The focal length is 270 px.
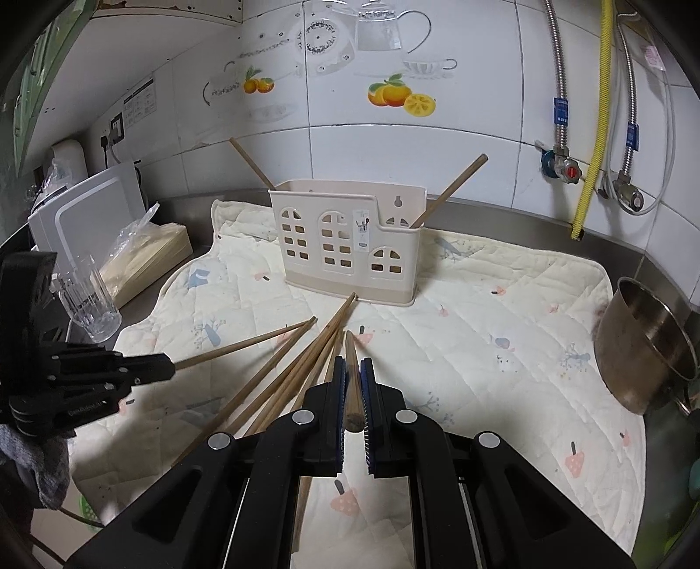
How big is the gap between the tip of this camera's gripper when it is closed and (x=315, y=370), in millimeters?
142

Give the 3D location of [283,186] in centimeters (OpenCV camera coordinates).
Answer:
(-9.1, -15.4, 34.2)

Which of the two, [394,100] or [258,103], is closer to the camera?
[394,100]

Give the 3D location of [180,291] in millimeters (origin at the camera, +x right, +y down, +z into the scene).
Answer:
(-278, -10, 379)

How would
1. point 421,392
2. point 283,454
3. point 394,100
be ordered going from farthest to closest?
point 394,100 → point 421,392 → point 283,454

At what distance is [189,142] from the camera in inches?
17.11

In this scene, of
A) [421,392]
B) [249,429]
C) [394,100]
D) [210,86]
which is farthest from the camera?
[210,86]

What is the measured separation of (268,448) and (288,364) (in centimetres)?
21.8

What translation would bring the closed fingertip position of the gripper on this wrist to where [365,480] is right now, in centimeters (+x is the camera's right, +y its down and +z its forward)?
(1.1, 10.5, 4.4)

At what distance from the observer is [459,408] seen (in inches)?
8.68

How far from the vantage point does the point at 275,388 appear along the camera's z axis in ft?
0.812

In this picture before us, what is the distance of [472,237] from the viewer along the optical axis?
370mm

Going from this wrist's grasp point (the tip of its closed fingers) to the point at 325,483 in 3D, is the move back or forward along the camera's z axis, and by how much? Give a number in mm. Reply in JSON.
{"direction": "forward", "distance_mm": 43}

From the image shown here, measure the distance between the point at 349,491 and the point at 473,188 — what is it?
0.411 metres

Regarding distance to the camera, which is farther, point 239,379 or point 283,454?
point 239,379

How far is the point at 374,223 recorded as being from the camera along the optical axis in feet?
0.940

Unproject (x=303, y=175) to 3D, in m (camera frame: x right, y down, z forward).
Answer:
(-0.080, -0.211, 0.426)

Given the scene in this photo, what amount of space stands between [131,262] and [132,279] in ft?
0.136

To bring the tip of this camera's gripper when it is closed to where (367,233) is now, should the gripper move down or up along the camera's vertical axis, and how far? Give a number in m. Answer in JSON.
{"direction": "up", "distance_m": 0.109}

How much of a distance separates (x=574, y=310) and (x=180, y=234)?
0.753 meters

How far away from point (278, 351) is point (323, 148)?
0.321m

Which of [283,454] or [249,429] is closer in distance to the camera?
[283,454]

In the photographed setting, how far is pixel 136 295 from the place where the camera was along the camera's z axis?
0.402 meters

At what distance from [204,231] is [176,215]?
0.106 meters

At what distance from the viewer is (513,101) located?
0.827ft

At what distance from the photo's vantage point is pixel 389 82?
0.968ft

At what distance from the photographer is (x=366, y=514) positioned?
149 mm
